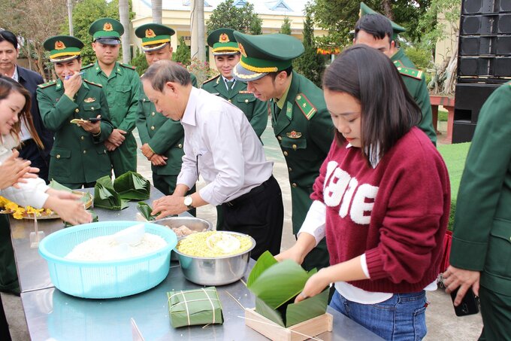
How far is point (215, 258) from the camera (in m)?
1.672
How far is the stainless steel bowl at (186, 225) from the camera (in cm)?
216.0
